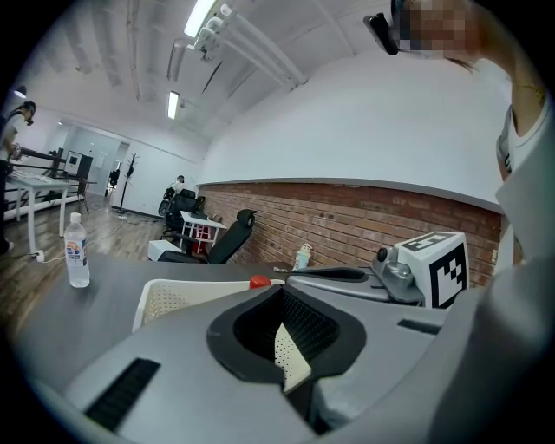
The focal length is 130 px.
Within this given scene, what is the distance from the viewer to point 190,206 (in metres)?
2.695

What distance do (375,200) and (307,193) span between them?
512 millimetres

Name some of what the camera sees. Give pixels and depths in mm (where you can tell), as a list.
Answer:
- red cap [261, 282]: 183 mm
- box wall [174, 299]: 215 mm
- water bottle [76, 252]

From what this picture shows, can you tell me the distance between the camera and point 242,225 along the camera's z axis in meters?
1.207

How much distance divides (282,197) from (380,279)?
115.0cm

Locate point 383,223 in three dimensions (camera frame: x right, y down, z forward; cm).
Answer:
(60.6, 1.8, 63.5)

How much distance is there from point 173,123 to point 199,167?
1.749m

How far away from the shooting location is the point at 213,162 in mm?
2819

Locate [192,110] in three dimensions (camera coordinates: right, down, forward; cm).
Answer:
(-227.0, -290.5, 249.2)

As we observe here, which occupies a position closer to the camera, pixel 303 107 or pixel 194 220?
pixel 303 107

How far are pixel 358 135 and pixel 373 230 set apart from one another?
606mm

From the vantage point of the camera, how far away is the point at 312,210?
38.61 inches

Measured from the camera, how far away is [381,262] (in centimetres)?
12.9

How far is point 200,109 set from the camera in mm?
2447

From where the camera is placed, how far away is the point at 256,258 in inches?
51.40

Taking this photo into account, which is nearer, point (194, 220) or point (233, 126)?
point (194, 220)

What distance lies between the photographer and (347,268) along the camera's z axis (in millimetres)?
153

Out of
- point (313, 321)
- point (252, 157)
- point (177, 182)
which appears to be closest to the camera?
point (313, 321)
